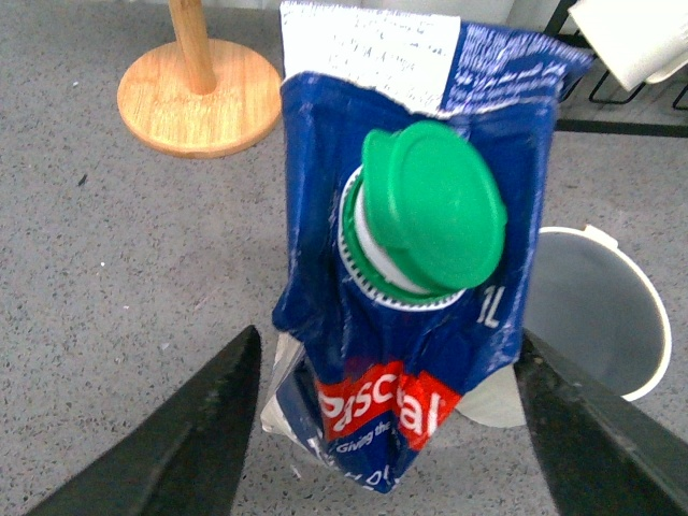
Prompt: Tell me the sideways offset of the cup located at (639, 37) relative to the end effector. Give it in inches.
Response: right 7.8

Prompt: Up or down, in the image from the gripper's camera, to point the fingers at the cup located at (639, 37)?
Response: up

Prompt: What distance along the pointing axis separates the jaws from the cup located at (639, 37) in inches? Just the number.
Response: 10.2

